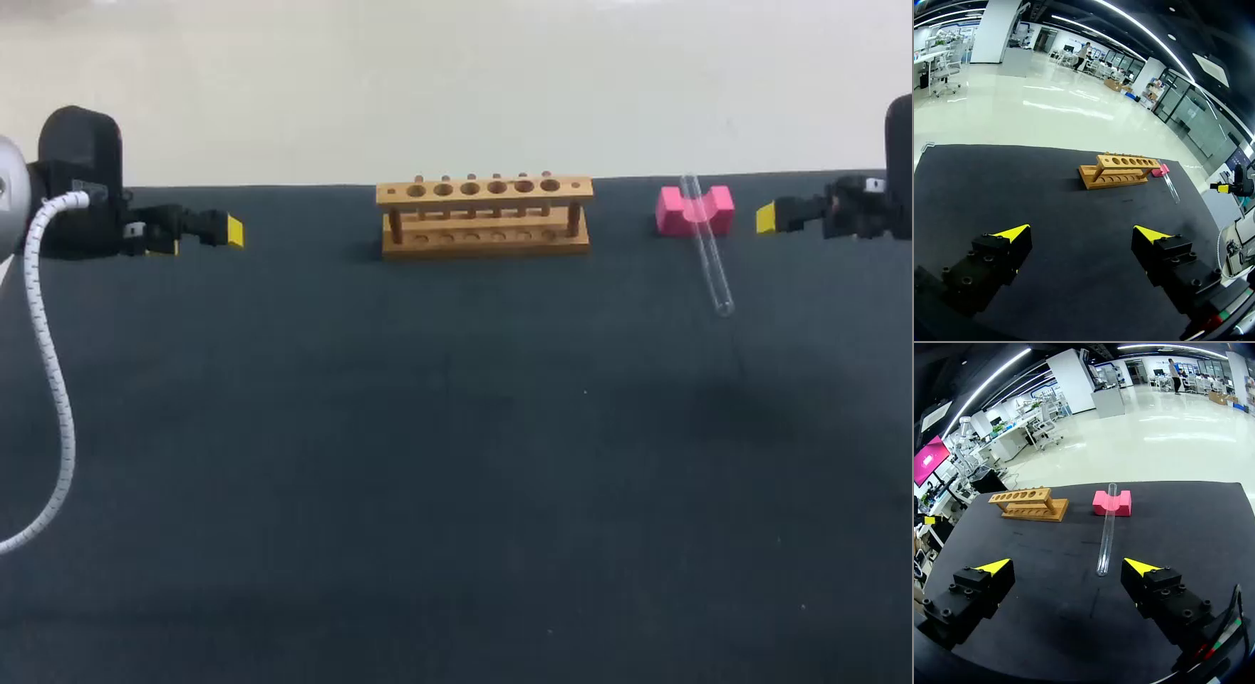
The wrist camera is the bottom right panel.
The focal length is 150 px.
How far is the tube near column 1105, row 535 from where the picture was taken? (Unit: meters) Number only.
0.302

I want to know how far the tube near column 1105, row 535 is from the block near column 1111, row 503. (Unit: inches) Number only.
2.9

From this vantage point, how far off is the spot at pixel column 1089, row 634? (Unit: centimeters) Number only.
18.7

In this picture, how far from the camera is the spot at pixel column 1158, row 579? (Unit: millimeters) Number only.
67

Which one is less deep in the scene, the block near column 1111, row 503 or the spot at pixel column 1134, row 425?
block near column 1111, row 503

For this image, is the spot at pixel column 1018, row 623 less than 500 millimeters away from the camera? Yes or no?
Yes

